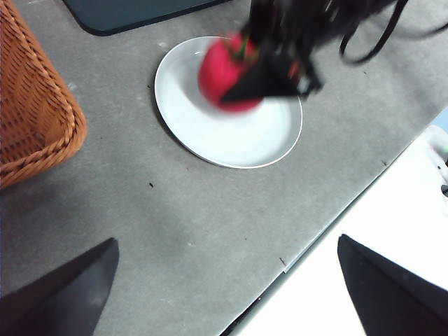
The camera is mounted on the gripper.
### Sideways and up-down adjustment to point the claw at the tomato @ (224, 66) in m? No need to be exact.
left: 0.01, then up: 0.06

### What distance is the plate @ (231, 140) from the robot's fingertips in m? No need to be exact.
0.26

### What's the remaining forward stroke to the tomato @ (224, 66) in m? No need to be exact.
0.23

